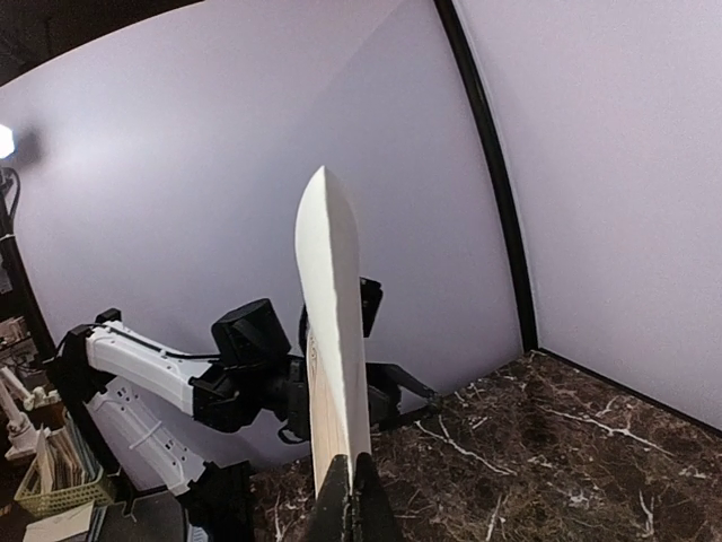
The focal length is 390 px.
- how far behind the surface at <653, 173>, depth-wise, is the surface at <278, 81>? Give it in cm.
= 21.5
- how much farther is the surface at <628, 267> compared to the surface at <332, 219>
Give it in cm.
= 44.6
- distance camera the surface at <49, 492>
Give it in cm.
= 59.3
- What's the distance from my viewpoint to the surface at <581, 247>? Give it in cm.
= 65.0
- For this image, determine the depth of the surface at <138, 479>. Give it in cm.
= 68.3
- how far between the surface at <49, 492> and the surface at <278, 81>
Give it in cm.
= 102.1
